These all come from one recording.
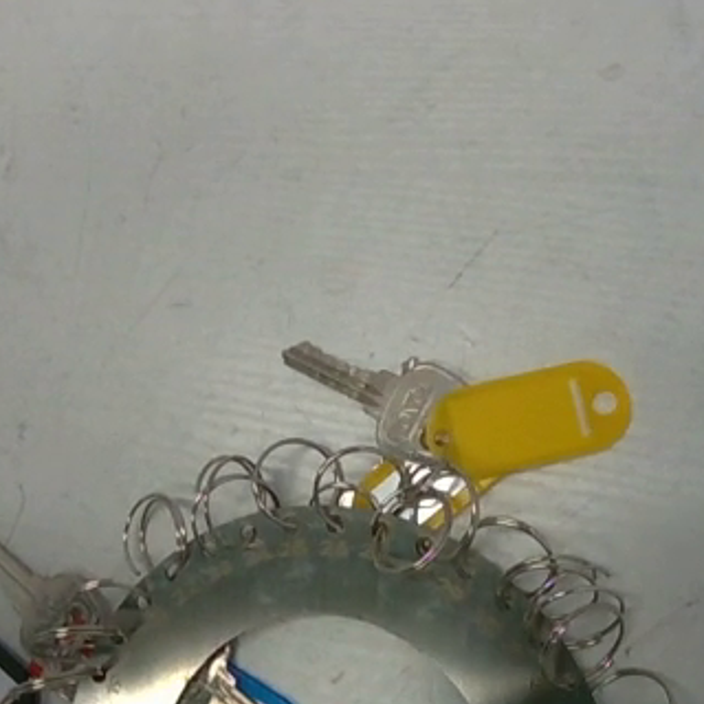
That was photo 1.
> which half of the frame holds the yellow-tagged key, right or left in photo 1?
right
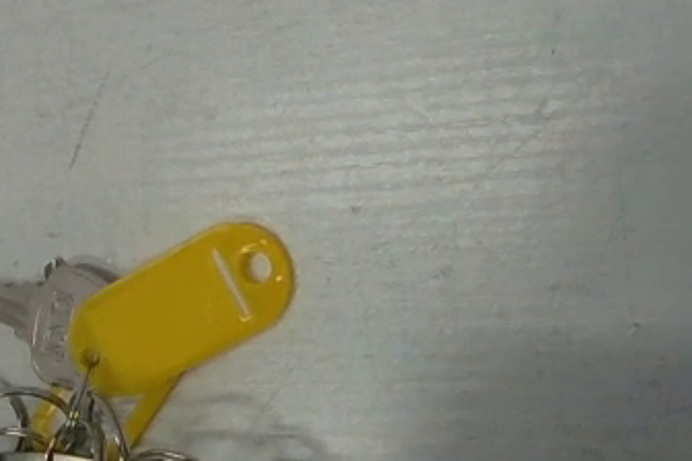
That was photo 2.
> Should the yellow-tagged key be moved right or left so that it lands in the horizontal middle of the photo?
right
